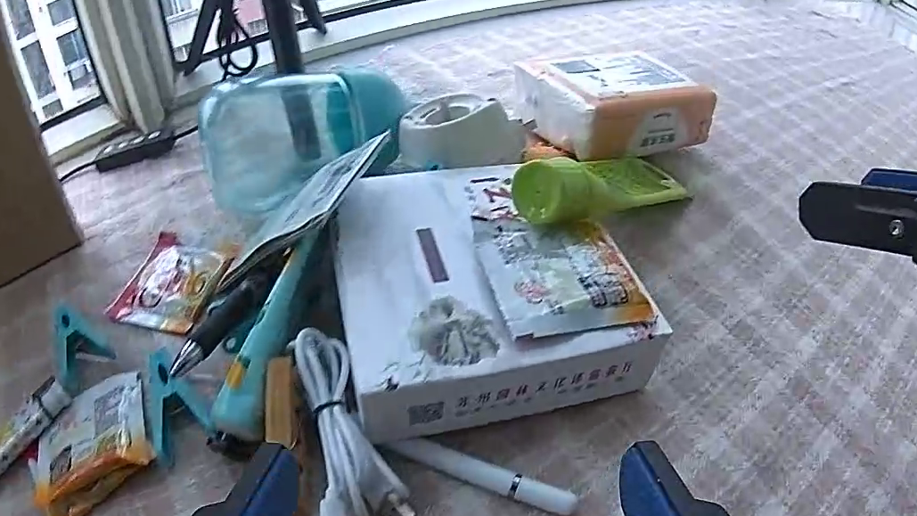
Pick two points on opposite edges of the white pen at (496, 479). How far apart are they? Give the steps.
Physical size ≈ 7.1 cm
Edge pixels: (393, 441), (576, 509)
Size in pixels = sqrt((576 - 393)^2 + (509 - 441)^2) = 195 px
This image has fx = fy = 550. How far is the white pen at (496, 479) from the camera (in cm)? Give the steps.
Distance = focal length * physical size / size in pixels = 550 * 7.1 / 195 = 20.0 cm
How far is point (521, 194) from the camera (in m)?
0.224
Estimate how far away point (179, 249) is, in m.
0.275
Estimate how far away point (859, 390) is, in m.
0.216
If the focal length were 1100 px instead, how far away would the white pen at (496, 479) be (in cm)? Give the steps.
Distance = focal length * physical size / size in pixels = 1100 * 7.1 / 195 = 40.1 cm
